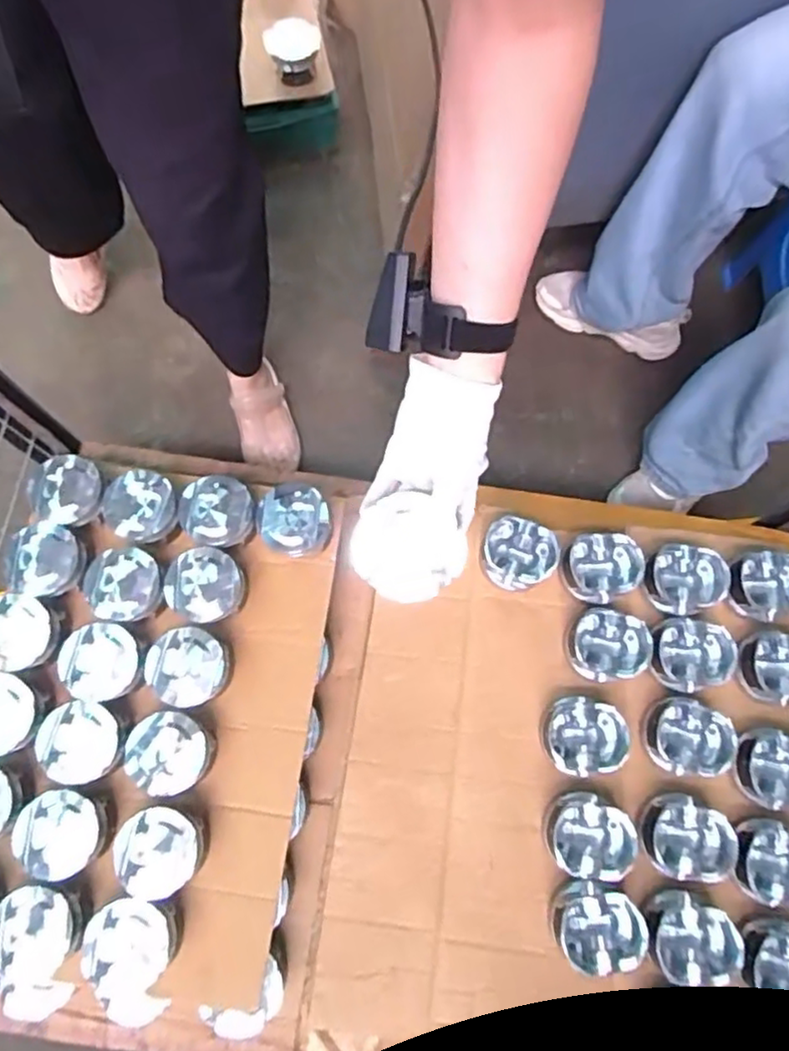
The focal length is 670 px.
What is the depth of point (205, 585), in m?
0.752
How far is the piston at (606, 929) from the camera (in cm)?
68.1
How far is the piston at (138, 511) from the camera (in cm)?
81.4
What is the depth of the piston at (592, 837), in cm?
70.5
